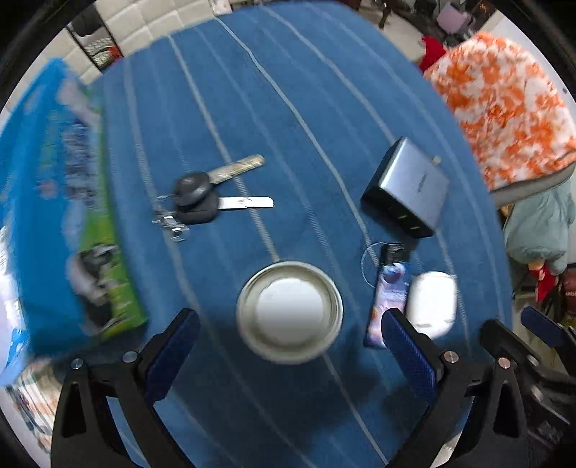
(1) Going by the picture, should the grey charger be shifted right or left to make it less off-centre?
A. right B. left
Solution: B.
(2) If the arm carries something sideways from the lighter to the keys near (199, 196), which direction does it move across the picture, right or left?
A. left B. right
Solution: A.
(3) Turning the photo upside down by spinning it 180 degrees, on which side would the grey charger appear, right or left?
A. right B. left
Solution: B.
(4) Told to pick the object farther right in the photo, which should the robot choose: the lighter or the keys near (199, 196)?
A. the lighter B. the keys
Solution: A.
